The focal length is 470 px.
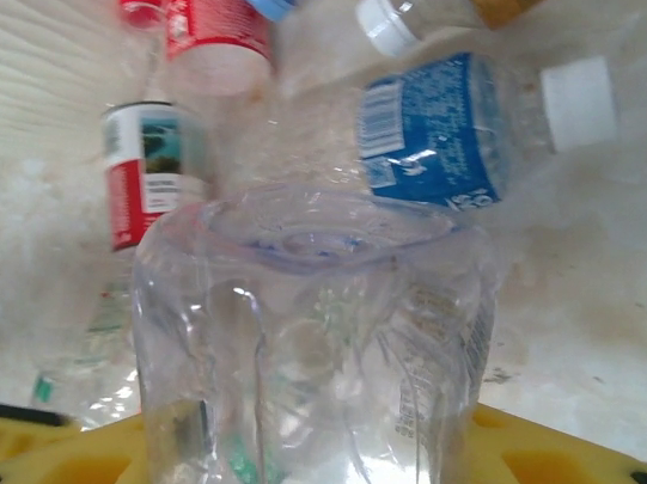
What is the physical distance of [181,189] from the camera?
28.9 centimetres

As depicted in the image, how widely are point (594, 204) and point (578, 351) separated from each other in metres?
0.062

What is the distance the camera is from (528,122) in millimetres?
170

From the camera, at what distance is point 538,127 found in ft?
0.555

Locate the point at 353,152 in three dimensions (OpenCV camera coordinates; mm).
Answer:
(17, -50, 265)

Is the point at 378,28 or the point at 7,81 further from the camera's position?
the point at 7,81

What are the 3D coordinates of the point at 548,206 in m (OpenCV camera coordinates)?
(0.099, -0.016, 0.208)

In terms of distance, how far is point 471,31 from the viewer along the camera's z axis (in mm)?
231

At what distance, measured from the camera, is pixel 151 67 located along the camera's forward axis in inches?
14.74

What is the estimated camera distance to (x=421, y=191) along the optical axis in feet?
0.610

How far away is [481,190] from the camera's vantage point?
18.0cm

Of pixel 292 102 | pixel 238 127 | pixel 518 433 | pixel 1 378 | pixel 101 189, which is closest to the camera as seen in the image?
pixel 518 433

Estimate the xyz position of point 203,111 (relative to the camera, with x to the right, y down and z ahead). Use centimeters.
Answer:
(-8.2, -8.9, 32.0)

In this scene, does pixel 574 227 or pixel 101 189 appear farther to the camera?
pixel 101 189

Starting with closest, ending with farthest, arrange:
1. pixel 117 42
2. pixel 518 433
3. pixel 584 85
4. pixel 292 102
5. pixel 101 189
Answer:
pixel 518 433, pixel 584 85, pixel 292 102, pixel 117 42, pixel 101 189

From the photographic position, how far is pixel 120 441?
72mm

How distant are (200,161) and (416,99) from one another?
0.560 ft

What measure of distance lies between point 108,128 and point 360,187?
0.547 ft

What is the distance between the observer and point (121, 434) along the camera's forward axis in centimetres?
7.4

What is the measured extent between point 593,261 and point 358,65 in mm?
159

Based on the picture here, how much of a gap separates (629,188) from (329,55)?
17.3 cm

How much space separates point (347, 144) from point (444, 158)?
10.1 centimetres

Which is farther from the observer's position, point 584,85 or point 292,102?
point 292,102
